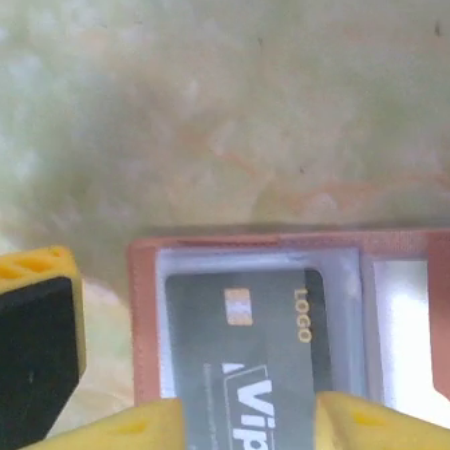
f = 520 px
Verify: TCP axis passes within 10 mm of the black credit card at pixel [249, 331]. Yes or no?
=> no
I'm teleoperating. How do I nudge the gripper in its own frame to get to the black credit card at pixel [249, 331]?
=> right 1 mm, down 27 mm and forward 61 mm
